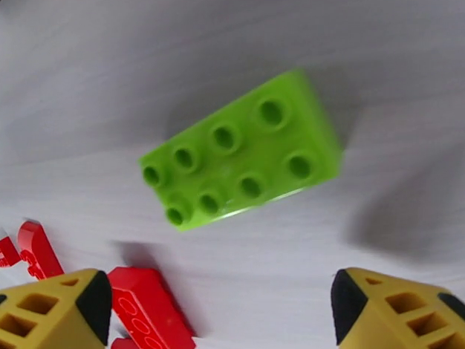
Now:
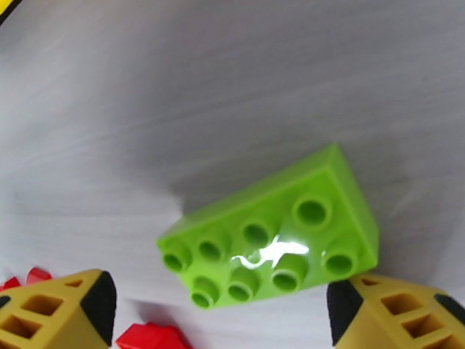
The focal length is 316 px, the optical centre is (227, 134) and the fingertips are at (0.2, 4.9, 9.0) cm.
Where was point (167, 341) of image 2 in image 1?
[147, 282]
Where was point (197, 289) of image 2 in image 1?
[171, 204]
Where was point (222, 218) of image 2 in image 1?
[195, 127]
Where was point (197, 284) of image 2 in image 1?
[172, 198]
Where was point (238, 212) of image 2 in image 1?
[209, 120]
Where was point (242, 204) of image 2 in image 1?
[213, 112]
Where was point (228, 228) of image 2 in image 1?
[200, 137]
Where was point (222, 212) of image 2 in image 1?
[195, 123]
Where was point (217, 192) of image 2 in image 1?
[196, 117]
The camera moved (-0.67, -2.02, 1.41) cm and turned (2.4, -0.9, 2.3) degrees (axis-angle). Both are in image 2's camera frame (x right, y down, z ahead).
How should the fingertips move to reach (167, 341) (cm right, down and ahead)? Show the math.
Same point in image 1: (147, 282)
Lens distortion: too large to triangulate
Estimated depth ≈ 12.8 cm
Right of the camera ≈ -3.0 cm
Down from the camera ≈ 10.4 cm
Offset = (right, down, depth) − fingertips = (-3.0, 10.4, 12.8) − (0.2, 4.9, 9.0) = (-3.2, 5.5, 3.8) cm
Would closing now pinch that exact spot? no
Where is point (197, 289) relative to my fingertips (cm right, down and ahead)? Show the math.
Same point in image 1: (171, 204)
Lens distortion: too large to triangulate
Estimated depth ≈ 8.8 cm
Right of the camera ≈ -0.9 cm
Down from the camera ≈ 4.8 cm
Offset = (right, down, depth) − fingertips = (-0.9, 4.8, 8.8) − (0.2, 4.9, 9.0) = (-1.1, -0.1, -0.2) cm
Would closing now pinch that exact spot? yes
